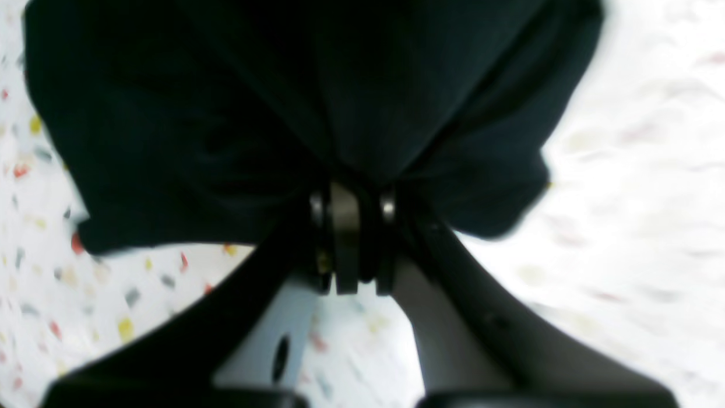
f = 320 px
<question>Is it pixel column 151, row 298 or the table at column 629, row 171 that's closer to the camera?</question>
<answer>table at column 629, row 171</answer>
<question>Which one is deeper in the image, pixel column 504, row 305 or pixel column 84, row 289?</question>
<answer>pixel column 84, row 289</answer>
<question>How far is pixel column 204, row 286 from me, looking through this camera? Report lengths in m.</question>
<answer>0.178</answer>
<question>pixel column 694, row 397 further than 0.1 m from cam
Answer yes or no.</question>
<answer>Yes.</answer>
<question>camera to pixel column 341, row 391 distance pls
Report lengths in m.</question>
<answer>0.183</answer>
<question>In three-dimensional space, how far apart are the table at column 629, row 171 and pixel column 151, row 298? Report lengths in m.</question>
<answer>0.273</answer>
<question>What's the camera depth reading for pixel column 629, row 274? Report lengths in m.</question>
<answer>0.167</answer>
<question>How distant is pixel column 204, row 286 from pixel column 341, row 391? Report lengths in m.</question>
<answer>0.099</answer>
